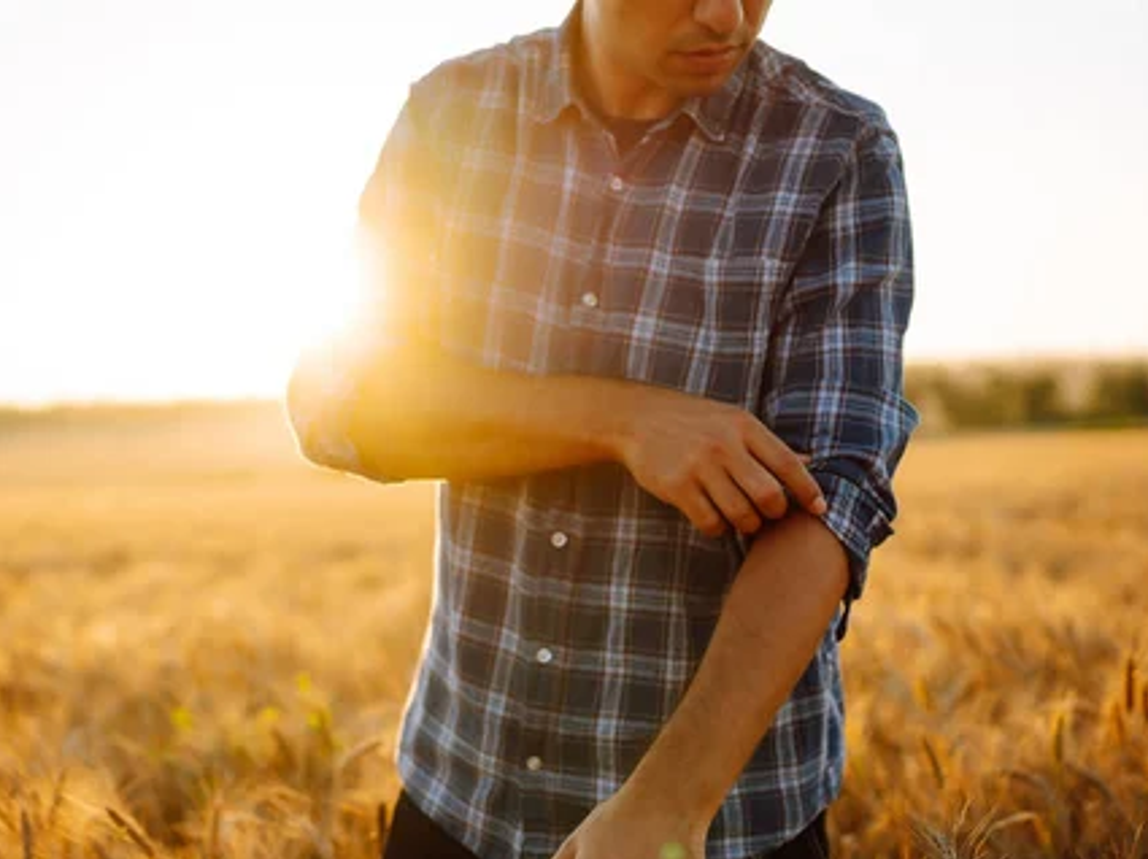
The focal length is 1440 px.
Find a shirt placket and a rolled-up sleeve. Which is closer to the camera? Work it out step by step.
Shirt placket: pixel (555, 533), depth ≈ 140.1 cm
Rolled-up sleeve: pixel (849, 355), depth ≈ 122.7 cm
Compare the depths: 122.7 < 140.1
Answer: rolled-up sleeve
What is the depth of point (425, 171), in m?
1.512
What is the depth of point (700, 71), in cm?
128.1
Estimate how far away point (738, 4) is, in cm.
122.3
